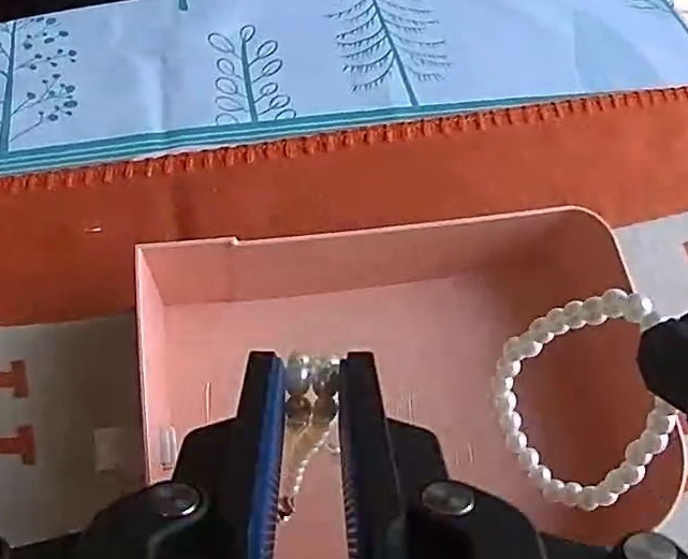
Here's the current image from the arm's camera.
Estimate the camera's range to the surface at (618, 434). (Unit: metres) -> Approximately 0.237 metres.
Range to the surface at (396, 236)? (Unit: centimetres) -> 23.9 centimetres, roughly.
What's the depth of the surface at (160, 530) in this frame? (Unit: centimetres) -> It's about 7.6 centimetres away.
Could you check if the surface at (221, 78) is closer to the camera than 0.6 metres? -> yes
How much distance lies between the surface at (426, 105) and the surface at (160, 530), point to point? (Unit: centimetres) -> I get 28.6 centimetres.
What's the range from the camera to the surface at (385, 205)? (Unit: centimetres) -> I'd estimate 29.6 centimetres.
